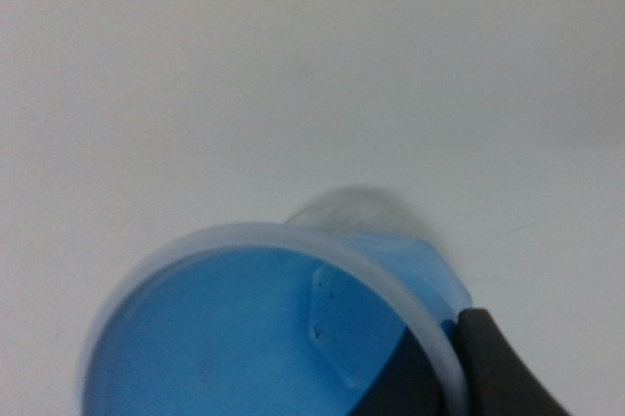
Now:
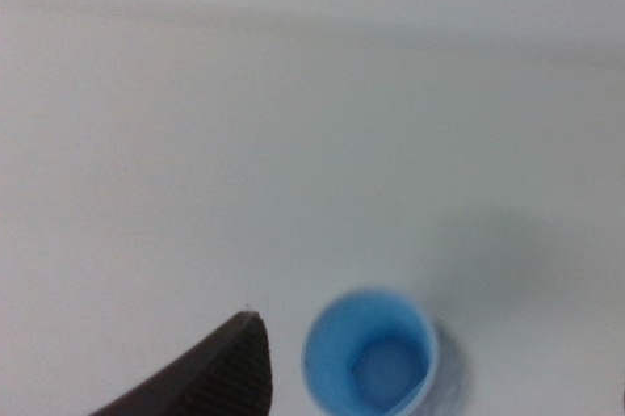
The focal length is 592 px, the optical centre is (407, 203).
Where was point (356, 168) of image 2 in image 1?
[242, 11]
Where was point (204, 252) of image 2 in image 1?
[62, 173]
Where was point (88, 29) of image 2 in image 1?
out of view
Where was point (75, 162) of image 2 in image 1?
out of view
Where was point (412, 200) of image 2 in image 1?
[330, 45]
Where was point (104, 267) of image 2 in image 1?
out of view
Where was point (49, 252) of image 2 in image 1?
out of view
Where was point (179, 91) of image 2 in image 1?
out of view
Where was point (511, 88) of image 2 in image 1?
out of view
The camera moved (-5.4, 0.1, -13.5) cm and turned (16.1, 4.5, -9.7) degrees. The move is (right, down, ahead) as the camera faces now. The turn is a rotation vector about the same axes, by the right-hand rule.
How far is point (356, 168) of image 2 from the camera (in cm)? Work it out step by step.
Match in image 1: (242, 11)
Lens distortion: small
With the camera's turn undone = (242, 11) rotated by (-16.1, -4.5, 9.7) degrees = (221, 153)
Parallax in x = 221 - 356 = -135 px
Pixels from centre = 221 - 407 = -186 px
Depth = (focal length * move right - pixels from centre * move ahead) / parallax = (592 * (-5.4) - (-186) * (-13.5)) / (-135) = (-3196.8 - 2511) / (-135) = -5707.8 / (-135) = 42.3 cm
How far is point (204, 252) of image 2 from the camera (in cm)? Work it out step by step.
Match in image 1: (62, 173)
Lens distortion: small
With the camera's turn undone = (62, 173) rotated by (-16.1, -4.5, 9.7) degrees = (-12, 277)
Parallax in x = -12 - 204 = -216 px
Pixels from centre = -12 - 407 = -419 px
Depth = (focal length * move right - pixels from centre * move ahead) / parallax = (592 * (-5.4) - (-419) * (-13.5)) / (-216) = (-3196.8 - 5656.5) / (-216) = -8853.3 / (-216) = 41.0 cm
